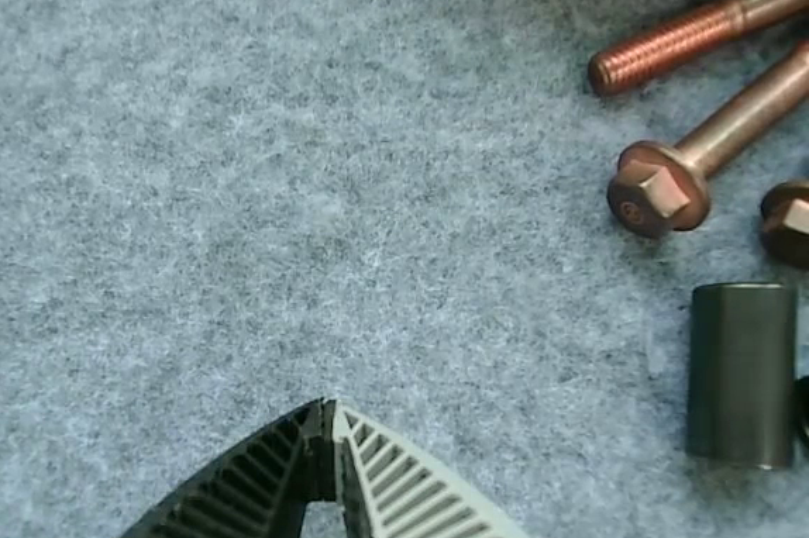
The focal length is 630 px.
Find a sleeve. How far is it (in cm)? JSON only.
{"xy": [740, 372], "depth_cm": 11.7}
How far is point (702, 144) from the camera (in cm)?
12.2
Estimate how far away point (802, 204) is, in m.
0.120
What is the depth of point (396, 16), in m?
0.137
